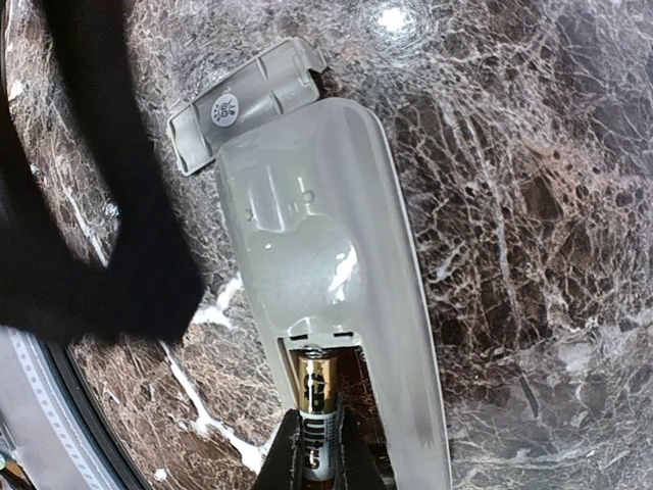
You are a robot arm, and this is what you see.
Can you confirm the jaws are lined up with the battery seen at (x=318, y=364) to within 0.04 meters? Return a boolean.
true
